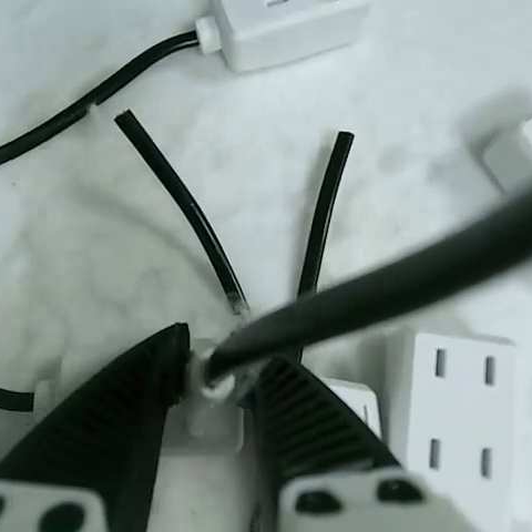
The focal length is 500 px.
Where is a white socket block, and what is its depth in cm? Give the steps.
Position in the image: (448, 426)
Edges: (384, 429), (512, 433)
Span in the image = sqrt((512 - 384)^2 + (433 - 429)^2) = 128 px
Actual span: about 3.1 cm
Distance from the camera = focal length * actual span / span in the image = 500 * 3.1 / 128 = 12.1 cm
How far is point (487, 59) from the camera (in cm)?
16.7
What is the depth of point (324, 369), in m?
0.149
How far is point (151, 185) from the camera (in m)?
0.166
